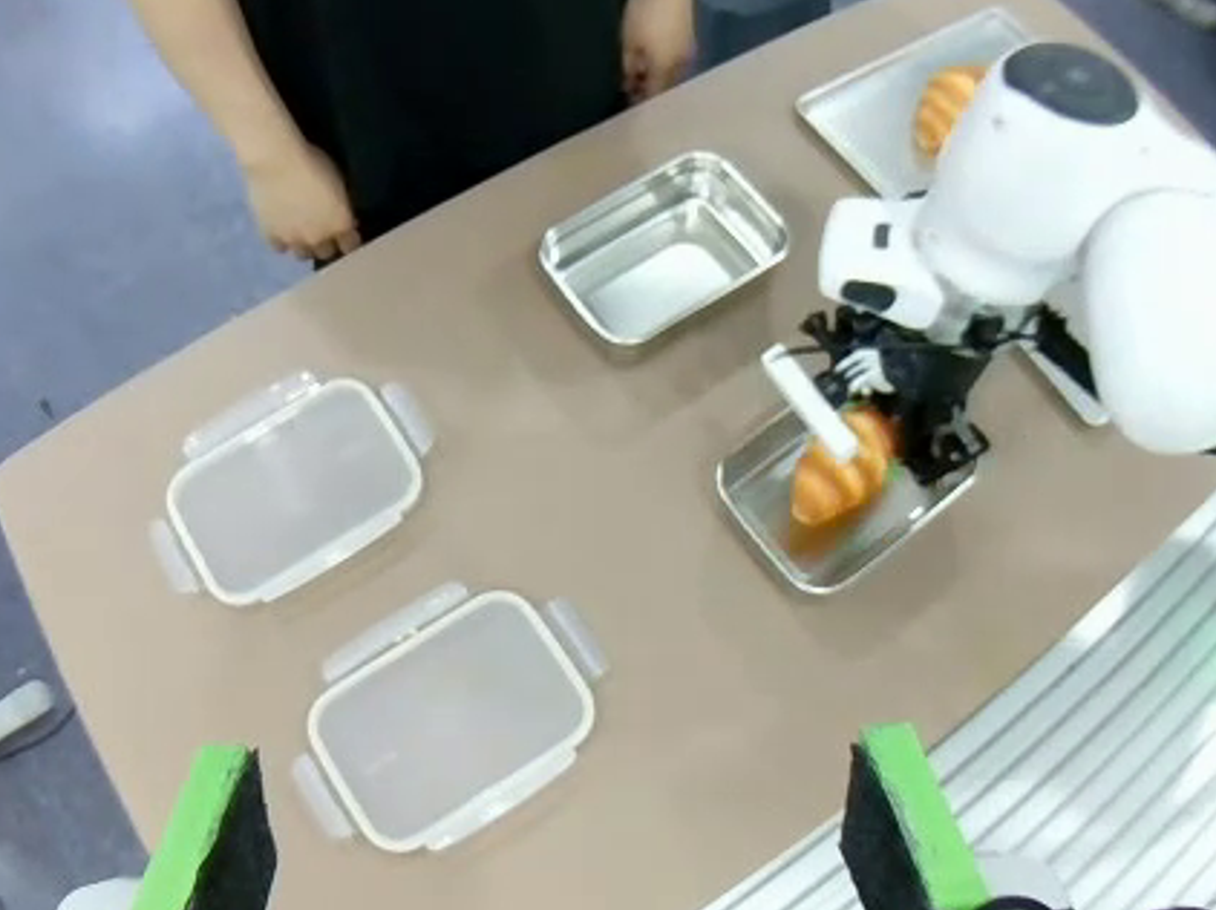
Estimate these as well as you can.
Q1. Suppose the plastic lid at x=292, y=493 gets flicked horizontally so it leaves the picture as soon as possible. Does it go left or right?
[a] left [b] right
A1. a

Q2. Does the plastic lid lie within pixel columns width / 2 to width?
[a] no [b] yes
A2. a

